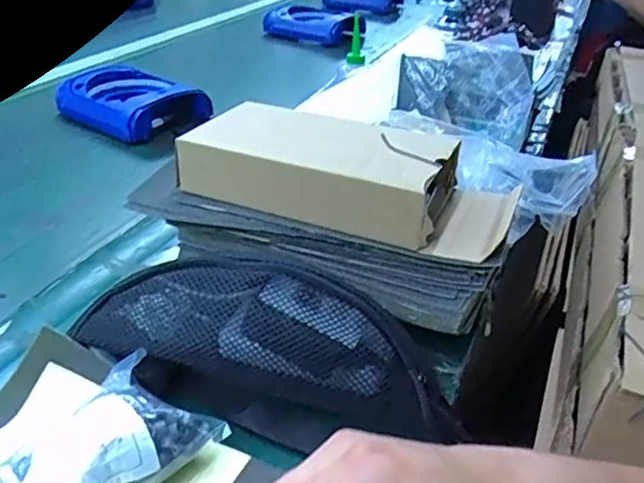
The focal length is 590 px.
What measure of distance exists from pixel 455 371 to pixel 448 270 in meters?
0.084

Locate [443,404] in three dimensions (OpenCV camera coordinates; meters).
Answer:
(0.089, 0.120, 0.436)

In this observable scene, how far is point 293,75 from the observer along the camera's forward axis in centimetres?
141.4

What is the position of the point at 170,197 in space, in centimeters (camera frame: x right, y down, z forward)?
(-14.0, -4.1, 54.8)

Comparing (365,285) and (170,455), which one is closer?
(170,455)

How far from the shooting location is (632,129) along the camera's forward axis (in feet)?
2.934

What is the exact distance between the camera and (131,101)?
2.878 ft

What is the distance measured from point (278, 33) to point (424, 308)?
3.433 ft

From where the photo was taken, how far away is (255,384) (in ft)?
1.461

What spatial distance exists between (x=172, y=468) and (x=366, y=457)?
0.212 m

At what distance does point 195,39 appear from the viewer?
1501 mm

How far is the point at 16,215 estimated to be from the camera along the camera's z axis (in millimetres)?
690

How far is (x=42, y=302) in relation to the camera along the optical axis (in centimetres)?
55.7

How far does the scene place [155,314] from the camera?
1.512 feet

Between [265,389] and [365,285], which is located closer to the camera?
[265,389]

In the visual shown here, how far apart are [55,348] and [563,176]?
1.758ft

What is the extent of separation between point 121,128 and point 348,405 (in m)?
0.583

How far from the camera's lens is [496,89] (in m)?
0.803

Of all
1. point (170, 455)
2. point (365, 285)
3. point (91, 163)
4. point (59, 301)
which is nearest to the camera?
point (170, 455)

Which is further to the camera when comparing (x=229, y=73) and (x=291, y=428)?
(x=229, y=73)

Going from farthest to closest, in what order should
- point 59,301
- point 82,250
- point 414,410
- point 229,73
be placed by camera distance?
point 229,73, point 82,250, point 59,301, point 414,410

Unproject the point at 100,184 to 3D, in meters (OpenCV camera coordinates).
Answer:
(-0.280, -0.072, 0.750)
